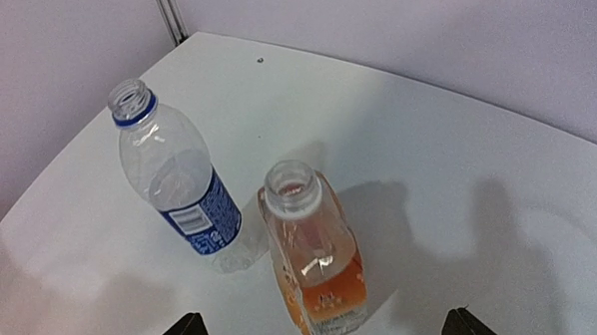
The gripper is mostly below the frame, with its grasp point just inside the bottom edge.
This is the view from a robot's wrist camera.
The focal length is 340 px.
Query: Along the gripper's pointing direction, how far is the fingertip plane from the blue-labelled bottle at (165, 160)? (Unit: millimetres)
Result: It's 124 millimetres.
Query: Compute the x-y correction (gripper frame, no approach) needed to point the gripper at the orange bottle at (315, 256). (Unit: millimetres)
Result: Move 4 millimetres to the left and 48 millimetres down.
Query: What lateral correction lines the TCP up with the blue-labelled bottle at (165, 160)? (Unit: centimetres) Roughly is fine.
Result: It's 10 centimetres to the left.
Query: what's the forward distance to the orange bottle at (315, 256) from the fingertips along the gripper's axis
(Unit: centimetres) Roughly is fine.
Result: 9 centimetres ahead.
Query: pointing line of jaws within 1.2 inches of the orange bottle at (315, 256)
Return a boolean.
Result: False
